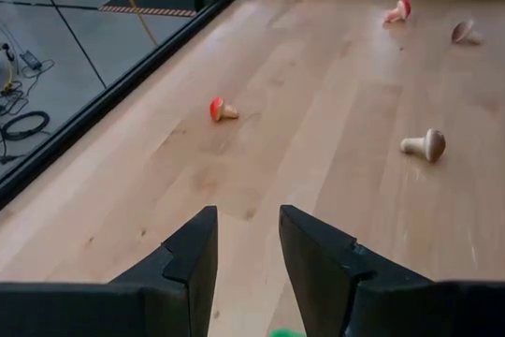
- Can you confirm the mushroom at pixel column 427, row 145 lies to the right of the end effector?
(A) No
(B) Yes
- B
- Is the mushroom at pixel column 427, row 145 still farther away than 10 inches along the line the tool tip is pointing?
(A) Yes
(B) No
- B
